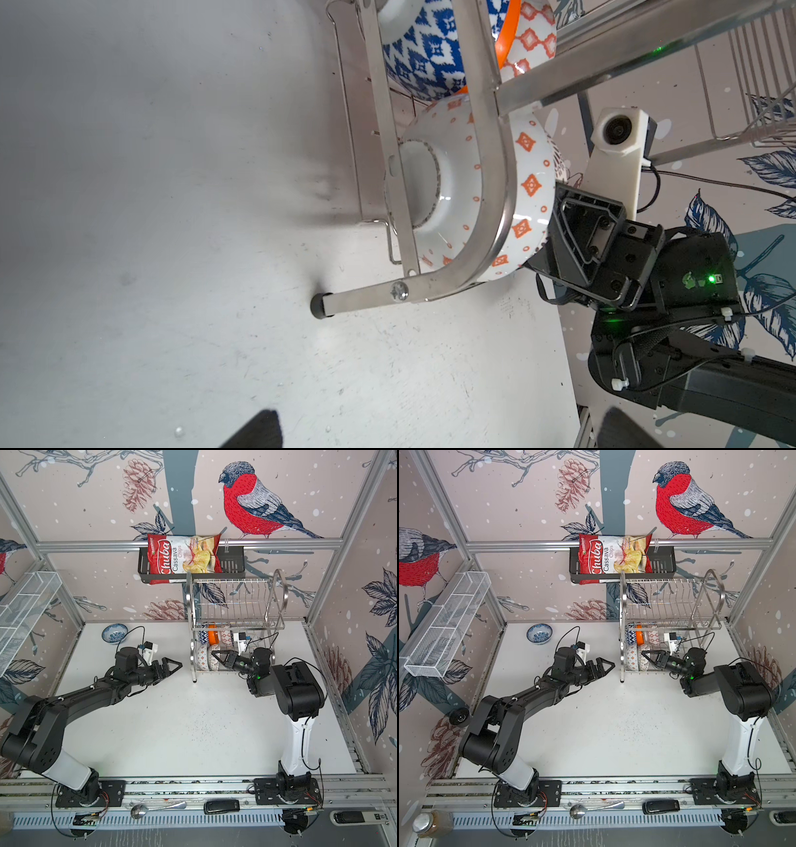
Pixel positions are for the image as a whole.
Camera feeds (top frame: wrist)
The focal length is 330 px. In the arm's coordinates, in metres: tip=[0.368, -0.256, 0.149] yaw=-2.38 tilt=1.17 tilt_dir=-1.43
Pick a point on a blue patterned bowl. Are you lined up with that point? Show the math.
Blue patterned bowl: pixel (436, 35)
Going straight down, the gripper lands at: (217, 405)
Gap right in the picture ≈ 0.026 m
Gap up in the picture ≈ 0.185 m
Picture right, in the arm's axes = (cos(yaw), sin(yaw)) = (cos(-2.38), sin(-2.38)) = (-0.724, -0.690)
Picture up, in the arm's axes = (-sin(yaw), cos(yaw)) = (0.690, -0.724)
Move = gap right · picture right + gap up · picture up = 0.026 · (-0.724, -0.690) + 0.185 · (0.690, -0.724) = (0.109, -0.152) m
New position = tip + move = (0.368, -0.256) + (0.109, -0.152) = (0.477, -0.408) m
Distance to move = √(0.109² + (-0.152)²) = 0.187 m
Lined up (within 0.02 m)? 0.187 ≥ 0.02, so no
